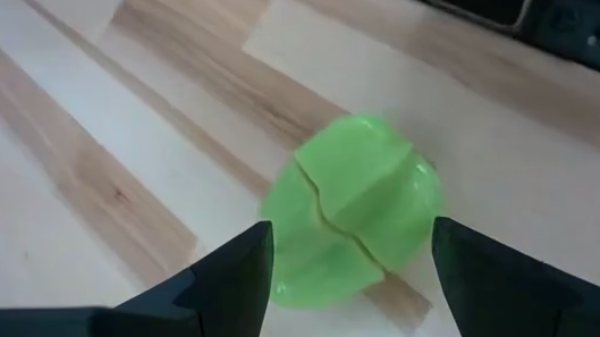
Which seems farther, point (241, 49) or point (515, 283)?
point (241, 49)

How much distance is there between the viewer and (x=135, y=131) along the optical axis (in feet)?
0.697

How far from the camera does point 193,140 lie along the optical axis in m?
0.194

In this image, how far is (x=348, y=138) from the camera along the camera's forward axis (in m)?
0.116

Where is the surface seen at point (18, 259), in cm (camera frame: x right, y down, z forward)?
(-17.5, 5.7, 23.4)

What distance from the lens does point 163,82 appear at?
0.210 meters

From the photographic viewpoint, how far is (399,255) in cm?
11.4

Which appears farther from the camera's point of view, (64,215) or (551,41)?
(64,215)

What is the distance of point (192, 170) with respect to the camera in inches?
7.51

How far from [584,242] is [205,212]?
0.513ft

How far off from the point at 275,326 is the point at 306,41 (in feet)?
0.429

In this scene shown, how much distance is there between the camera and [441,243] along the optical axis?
9.7 centimetres

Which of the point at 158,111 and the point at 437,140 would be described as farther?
the point at 158,111

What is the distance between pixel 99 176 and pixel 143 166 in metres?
0.034

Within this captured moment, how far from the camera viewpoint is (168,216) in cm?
19.2

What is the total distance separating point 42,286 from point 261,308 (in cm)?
19.5

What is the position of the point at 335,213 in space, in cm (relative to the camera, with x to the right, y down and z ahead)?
(1.0, 1.3, 10.7)
